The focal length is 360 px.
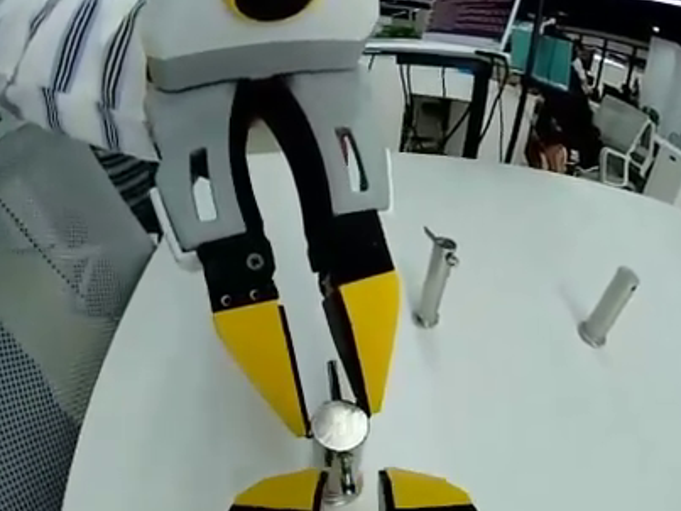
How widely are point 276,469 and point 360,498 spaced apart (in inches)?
1.73

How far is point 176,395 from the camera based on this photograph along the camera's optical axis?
0.593 feet

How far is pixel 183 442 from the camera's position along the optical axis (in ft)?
0.514

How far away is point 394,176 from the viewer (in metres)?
0.441

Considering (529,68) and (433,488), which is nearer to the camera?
(433,488)

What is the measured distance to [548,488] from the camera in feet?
0.448

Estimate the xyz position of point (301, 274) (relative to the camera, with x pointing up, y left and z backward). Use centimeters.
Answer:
(-1.5, 3.0, -27.4)

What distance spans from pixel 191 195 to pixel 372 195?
0.060 m

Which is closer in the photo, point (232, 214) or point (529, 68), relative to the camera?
point (232, 214)

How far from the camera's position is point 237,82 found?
0.376 ft

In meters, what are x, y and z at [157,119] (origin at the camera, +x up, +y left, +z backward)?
(0.050, 0.062, -0.107)

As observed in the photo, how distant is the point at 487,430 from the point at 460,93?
1.926m

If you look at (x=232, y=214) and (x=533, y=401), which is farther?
(x=533, y=401)

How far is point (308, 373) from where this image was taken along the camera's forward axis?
0.200 metres

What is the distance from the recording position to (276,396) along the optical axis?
10.1 cm

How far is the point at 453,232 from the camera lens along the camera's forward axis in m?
0.338

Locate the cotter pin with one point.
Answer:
[332,379]

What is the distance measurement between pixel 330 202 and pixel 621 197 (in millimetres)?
673
